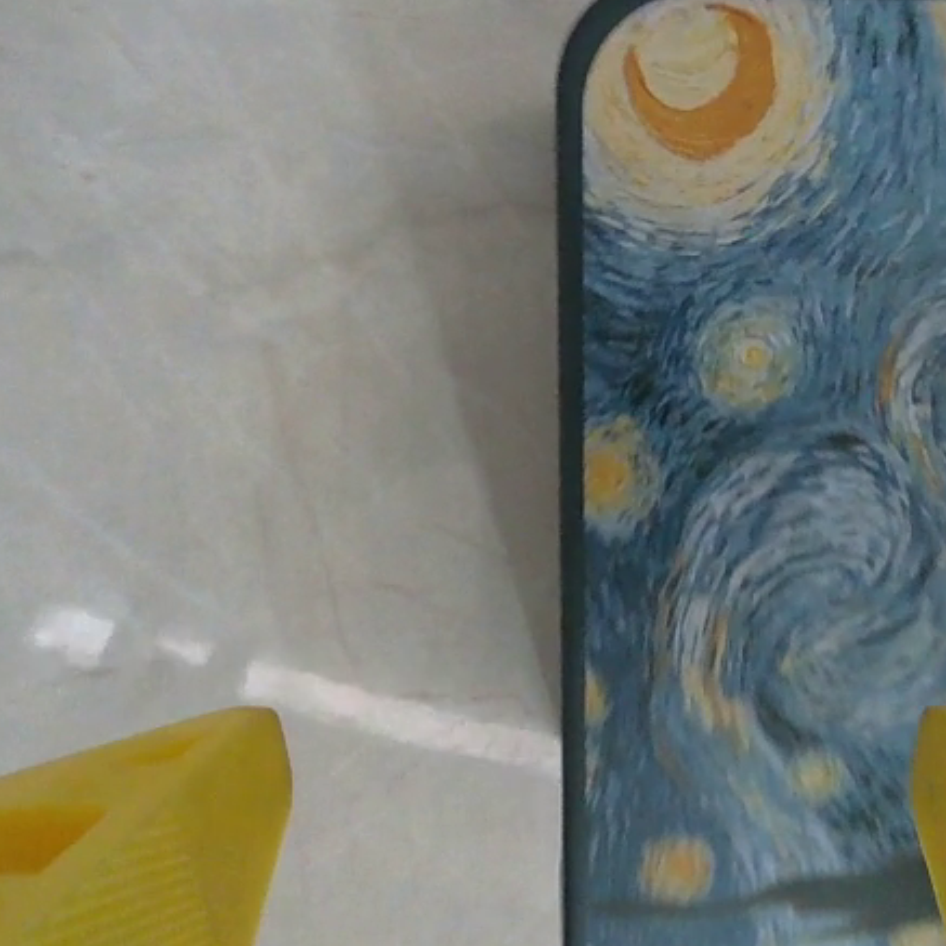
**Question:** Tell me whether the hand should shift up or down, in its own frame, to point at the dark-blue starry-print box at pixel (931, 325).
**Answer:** up

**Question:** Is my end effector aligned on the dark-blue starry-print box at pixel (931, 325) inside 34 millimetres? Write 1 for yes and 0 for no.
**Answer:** 0

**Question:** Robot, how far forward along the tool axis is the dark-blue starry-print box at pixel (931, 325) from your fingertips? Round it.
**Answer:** 5 centimetres

